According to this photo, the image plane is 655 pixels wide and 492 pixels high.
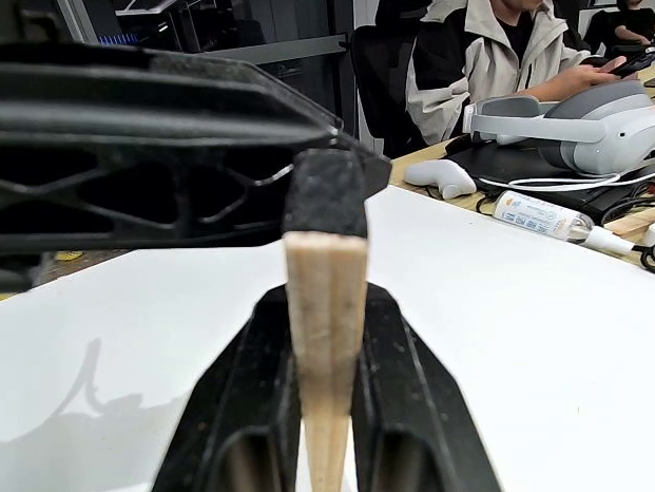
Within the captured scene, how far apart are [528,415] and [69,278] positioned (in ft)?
1.72

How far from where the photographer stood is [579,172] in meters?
0.46

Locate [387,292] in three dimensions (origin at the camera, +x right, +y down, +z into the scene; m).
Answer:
(0.014, 0.011, 0.077)

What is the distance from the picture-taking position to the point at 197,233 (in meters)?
0.07

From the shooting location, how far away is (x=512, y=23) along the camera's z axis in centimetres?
87.9

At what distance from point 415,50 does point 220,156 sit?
40.59 inches

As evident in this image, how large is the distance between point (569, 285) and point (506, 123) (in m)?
0.31

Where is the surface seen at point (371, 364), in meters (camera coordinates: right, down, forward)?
(0.008, 0.023, 0.060)

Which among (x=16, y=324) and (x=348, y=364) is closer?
(x=348, y=364)

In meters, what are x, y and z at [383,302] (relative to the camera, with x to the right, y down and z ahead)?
(0.013, 0.013, 0.074)

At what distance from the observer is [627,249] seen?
338 mm

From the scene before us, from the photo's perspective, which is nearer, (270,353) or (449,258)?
(270,353)

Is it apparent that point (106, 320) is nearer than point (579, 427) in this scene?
No

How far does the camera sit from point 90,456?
21.5 centimetres

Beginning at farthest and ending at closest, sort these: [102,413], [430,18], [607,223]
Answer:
1. [430,18]
2. [607,223]
3. [102,413]

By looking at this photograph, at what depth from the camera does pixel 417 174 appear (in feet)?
1.84

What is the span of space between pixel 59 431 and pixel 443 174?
0.54 m

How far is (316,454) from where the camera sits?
8.4 centimetres

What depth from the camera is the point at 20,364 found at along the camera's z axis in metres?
0.30

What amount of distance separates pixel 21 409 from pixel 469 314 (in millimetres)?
392

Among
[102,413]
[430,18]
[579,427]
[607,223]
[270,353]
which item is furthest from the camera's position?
[430,18]

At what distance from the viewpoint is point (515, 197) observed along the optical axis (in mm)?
405

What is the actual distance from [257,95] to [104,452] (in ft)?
0.89
